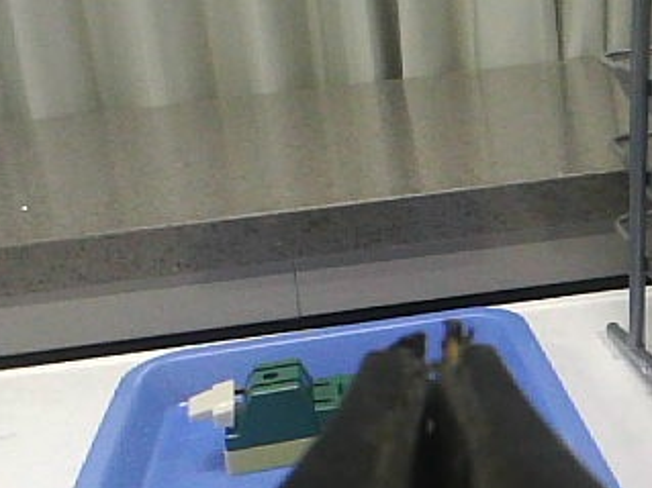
If I drew a straight line from the surface at 342,311 to the surface at 27,35, how long would it be? Roughly is fine.
682 millimeters

Give an estimate of the distance between the surface at 113,368 and the surface at 452,319. Roughly is fine.
249 millimeters

How far back from the lens is the surface at 1,368? Roughly is fine.
785 millimeters

distance the surface at 1,368 and the surface at 90,86
Roughly is fine.
606 millimeters

camera to the surface at 274,244 distance pls
Roughly is fine.
749 millimeters

